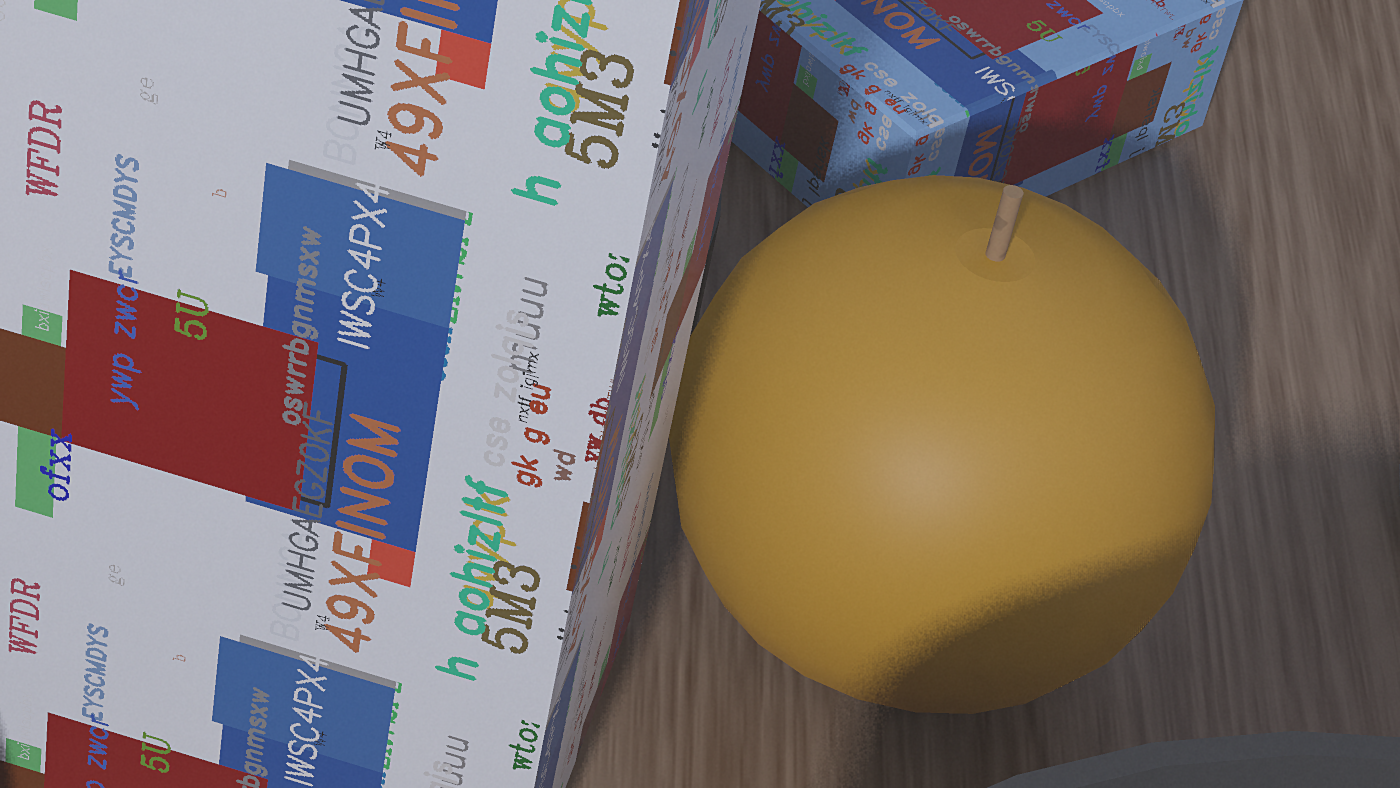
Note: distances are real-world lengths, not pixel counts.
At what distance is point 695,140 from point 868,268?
2.54 inches

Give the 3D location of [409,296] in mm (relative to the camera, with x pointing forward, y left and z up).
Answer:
(356, 30, 10)

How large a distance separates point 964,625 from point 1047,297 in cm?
4.1

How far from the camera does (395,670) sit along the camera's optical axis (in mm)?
392

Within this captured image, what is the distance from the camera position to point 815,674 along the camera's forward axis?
1.449 feet

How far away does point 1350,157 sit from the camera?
56.6 centimetres

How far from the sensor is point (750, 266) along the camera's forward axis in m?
0.441

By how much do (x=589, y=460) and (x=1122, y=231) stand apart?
0.646 ft

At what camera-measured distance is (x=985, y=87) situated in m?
0.518

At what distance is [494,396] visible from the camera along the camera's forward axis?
36.1 centimetres

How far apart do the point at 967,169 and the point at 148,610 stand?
17.4 cm

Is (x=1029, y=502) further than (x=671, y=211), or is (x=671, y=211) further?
(x=1029, y=502)

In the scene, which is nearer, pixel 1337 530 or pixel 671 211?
pixel 671 211

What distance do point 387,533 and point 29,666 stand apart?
56mm

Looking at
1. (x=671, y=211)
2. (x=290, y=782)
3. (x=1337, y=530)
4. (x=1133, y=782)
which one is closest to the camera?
(x=1133, y=782)

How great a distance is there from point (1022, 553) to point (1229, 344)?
118mm

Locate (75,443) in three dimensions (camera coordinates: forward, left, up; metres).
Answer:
(0.381, 0.068, -0.005)

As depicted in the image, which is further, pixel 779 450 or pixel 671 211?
pixel 779 450

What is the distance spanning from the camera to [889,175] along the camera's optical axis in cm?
51.5

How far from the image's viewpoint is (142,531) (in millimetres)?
388

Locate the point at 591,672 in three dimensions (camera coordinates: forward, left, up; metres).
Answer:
(0.429, 0.013, -0.034)

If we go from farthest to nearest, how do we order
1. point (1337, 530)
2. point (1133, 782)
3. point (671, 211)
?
point (1337, 530) → point (671, 211) → point (1133, 782)

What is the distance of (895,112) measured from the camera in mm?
510
